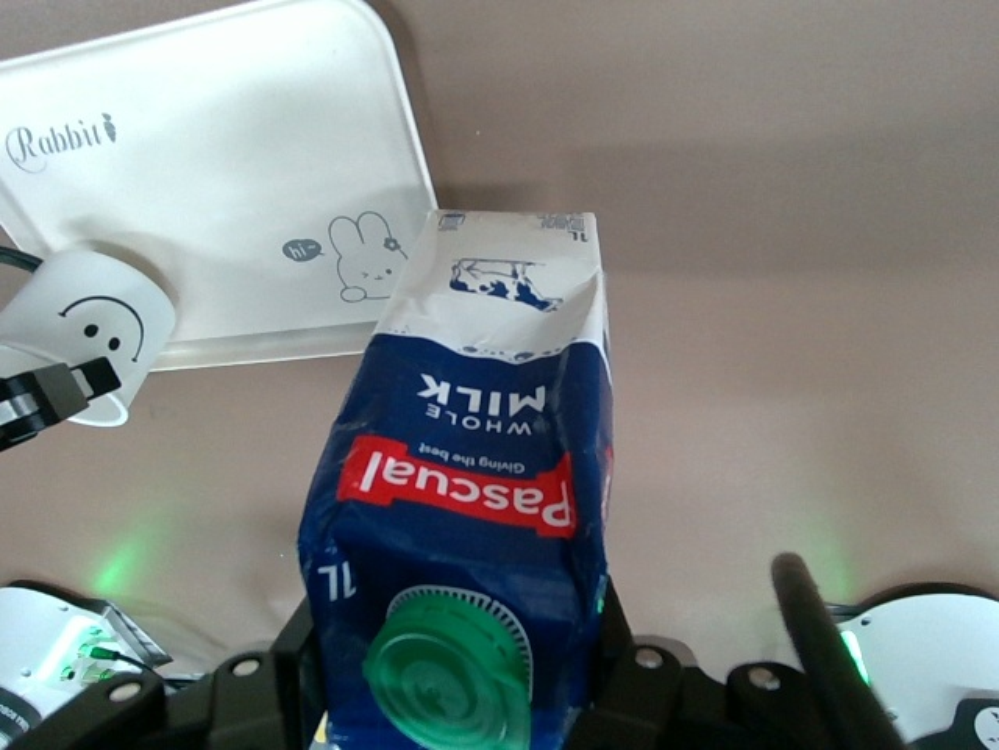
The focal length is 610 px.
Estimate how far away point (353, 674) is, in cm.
12.4
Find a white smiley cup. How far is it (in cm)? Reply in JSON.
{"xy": [85, 308], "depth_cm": 37.2}
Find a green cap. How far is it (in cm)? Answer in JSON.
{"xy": [445, 671], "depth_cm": 11.1}
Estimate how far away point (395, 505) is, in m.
0.126
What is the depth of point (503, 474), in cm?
13.6
